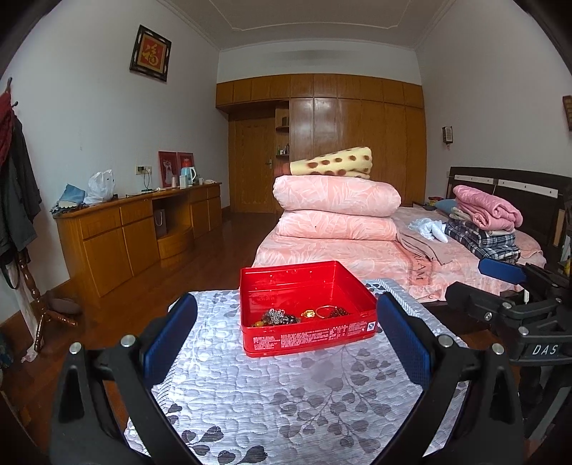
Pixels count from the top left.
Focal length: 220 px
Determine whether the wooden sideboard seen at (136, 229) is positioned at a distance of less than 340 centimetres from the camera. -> yes
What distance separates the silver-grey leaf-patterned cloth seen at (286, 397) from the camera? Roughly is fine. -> Approximately 25 centimetres.
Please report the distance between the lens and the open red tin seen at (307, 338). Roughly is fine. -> I'd estimate 33 centimetres.
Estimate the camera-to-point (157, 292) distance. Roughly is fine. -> I'd say 132 centimetres.
